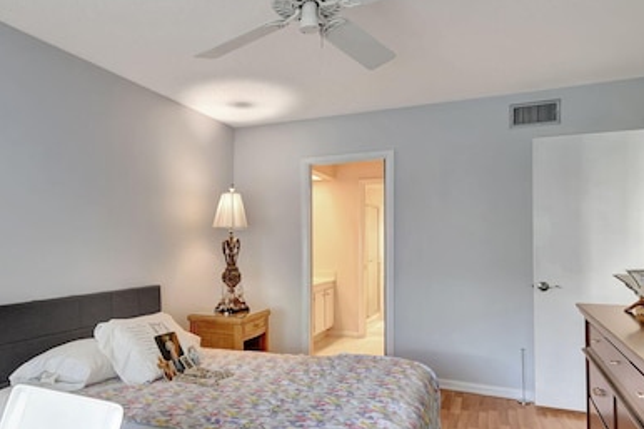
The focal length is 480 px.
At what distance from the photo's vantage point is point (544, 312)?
3928mm

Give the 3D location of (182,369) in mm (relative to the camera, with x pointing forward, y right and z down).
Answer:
(2687, -820, 909)

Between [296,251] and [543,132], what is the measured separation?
2393 millimetres

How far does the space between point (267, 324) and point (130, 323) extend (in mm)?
2000

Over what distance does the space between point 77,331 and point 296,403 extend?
5.21 feet

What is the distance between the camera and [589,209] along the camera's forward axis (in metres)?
3.86

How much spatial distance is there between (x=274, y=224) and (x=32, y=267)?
8.42 ft

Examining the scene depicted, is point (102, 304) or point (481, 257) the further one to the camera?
point (481, 257)

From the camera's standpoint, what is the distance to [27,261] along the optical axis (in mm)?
2645

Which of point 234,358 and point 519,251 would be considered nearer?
point 234,358

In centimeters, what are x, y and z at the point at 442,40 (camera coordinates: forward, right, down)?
(307, 72, -105)

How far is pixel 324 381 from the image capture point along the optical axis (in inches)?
99.3

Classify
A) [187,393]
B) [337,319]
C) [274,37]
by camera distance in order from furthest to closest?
[337,319] > [274,37] > [187,393]

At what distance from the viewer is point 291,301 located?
15.9 feet

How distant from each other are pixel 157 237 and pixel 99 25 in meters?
1.72

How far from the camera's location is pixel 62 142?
9.57 feet

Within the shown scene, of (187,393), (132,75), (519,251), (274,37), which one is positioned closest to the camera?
(187,393)

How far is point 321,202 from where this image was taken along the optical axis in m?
6.82

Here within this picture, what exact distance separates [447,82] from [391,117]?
79 centimetres

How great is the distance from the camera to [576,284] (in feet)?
12.7

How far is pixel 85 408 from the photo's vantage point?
1324 millimetres

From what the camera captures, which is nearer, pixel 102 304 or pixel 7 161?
pixel 7 161

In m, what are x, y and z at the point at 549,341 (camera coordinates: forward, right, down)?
(3.90, 1.73, 0.99)
